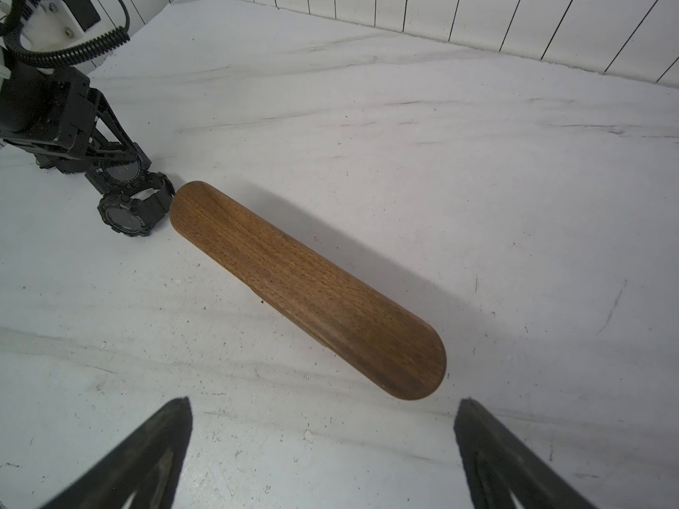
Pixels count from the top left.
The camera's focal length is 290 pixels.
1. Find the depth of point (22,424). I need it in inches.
approximately 10.2 inches
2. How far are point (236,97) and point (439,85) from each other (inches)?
approximately 11.6 inches
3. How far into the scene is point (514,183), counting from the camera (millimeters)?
approximately 321 millimeters
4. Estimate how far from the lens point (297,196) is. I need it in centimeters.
approximately 34.1 centimeters
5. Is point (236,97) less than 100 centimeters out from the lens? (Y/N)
Y
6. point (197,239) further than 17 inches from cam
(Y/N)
N
